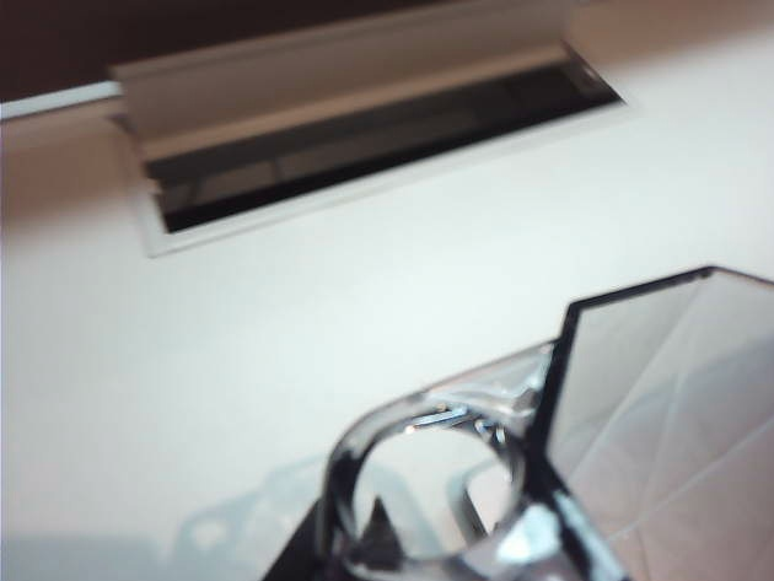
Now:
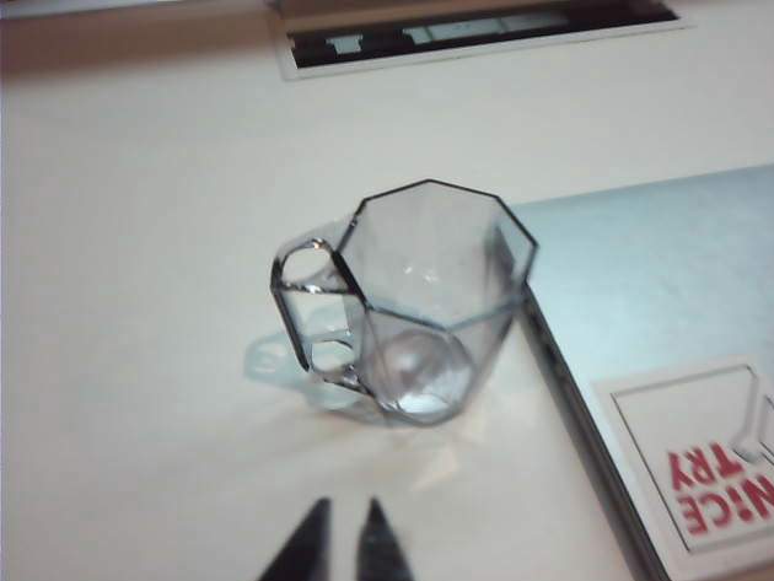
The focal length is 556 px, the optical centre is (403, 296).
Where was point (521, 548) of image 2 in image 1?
out of view
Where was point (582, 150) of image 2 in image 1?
[548, 327]
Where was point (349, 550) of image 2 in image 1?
out of view
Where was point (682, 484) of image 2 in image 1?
out of view
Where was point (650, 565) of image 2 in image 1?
out of view
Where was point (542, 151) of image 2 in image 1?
[501, 336]
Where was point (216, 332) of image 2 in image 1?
out of view
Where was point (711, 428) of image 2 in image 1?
out of view
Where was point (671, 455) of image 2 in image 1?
out of view
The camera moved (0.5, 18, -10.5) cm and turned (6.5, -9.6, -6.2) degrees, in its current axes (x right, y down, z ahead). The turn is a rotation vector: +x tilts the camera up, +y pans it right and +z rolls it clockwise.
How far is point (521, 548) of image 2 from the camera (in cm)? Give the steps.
In image 1: out of view, so can't triangulate
Estimated depth ≈ 25.3 cm
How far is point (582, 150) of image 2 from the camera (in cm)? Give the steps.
In image 1: (548, 327)
Lens distortion: small
Without the rotation = (548, 327) rotated by (-6.5, 9.6, 6.2) degrees = (648, 417)
Shift in y = 417 - 150 = 267 px
Pixels from centre = 417 - 296 = 121 px
Depth = (focal length · move down - pixels from centre · move ahead) / shift = (556 · 18 - 121 · (-10.5)) / 267 = (10008 - (-1270.5)) / 267 = 11278.5 / 267 = 42.2 cm
